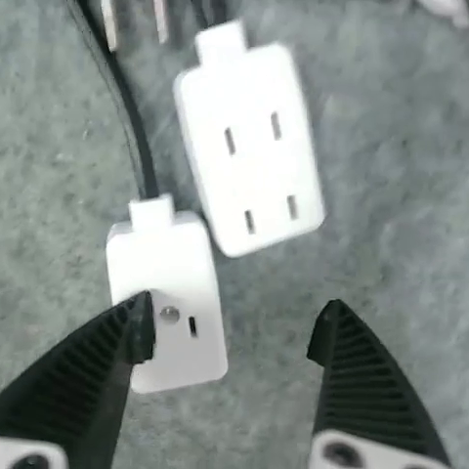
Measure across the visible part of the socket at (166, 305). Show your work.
Real size ≈ 5.5 cm
Edges: (147, 200), (182, 386)
Size in pixels = √((182 − 147)² + (386 − 200)²) = 189 px
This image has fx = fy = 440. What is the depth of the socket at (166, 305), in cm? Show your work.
Distance = focal length × real size ÷ size in pixels = 440 × 5.5 ÷ 189 = 12.8 cm
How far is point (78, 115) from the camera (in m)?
0.122
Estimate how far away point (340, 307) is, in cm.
11.6
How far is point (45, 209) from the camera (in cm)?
12.9
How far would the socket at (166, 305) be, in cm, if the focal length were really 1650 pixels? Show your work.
Distance = focal length × real size ÷ size in pixels = 1650 × 5.5 ÷ 189 = 48.0 cm
